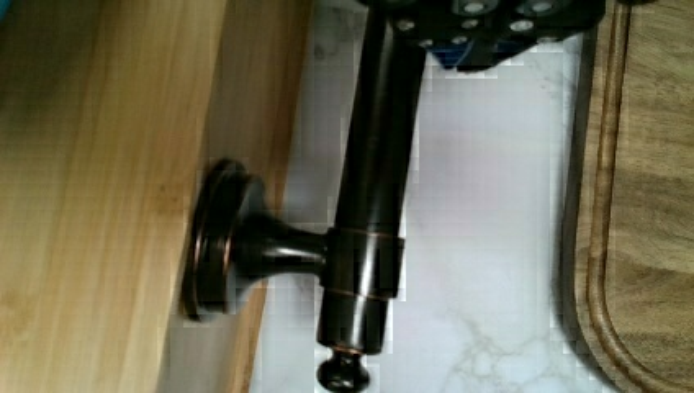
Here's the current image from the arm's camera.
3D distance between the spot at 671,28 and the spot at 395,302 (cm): 18.3
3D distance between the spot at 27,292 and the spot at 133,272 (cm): 2.4
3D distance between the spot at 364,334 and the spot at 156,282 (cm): 5.6
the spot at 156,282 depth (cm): 11.3
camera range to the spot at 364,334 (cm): 13.8
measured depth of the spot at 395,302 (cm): 23.6
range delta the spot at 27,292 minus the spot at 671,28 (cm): -12.6
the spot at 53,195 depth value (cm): 11.4
